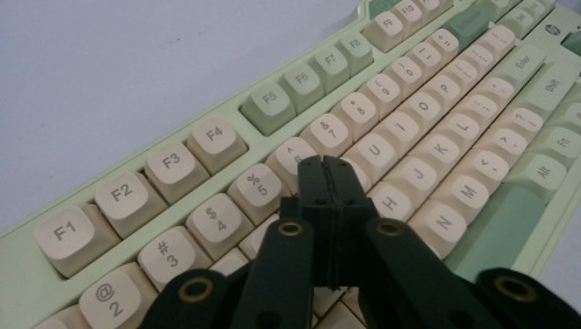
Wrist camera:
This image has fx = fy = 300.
Compared with the point at (178, 272), is the point at (32, 84) closer to the camera? Return JSON.
Answer: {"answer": false}
Could you work out the distance between the point at (218, 132) and the point at (478, 199) in inches? Return JSON.
Answer: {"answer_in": 4.2}
Depth of the point at (185, 228) from the viewer in inches? Return JSON.
Answer: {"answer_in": 4.2}
depth of the point at (13, 229)
Give it in inches. Return JSON.
Answer: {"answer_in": 3.9}
Which is the closer of the two, the point at (339, 270) or the point at (478, 199)? Return JSON.
Answer: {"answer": "point at (339, 270)"}
What's the camera depth reading for the point at (218, 132) in inches? Return JSON.
Answer: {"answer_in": 4.6}
